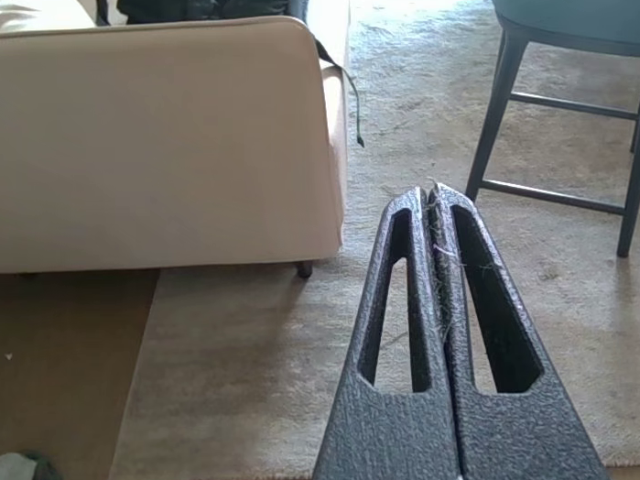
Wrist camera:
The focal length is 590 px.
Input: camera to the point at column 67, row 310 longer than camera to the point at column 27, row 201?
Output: Yes.
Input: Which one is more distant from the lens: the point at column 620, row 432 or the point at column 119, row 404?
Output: The point at column 119, row 404, I'd say.
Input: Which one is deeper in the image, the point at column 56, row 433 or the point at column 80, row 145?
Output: I think the point at column 56, row 433.
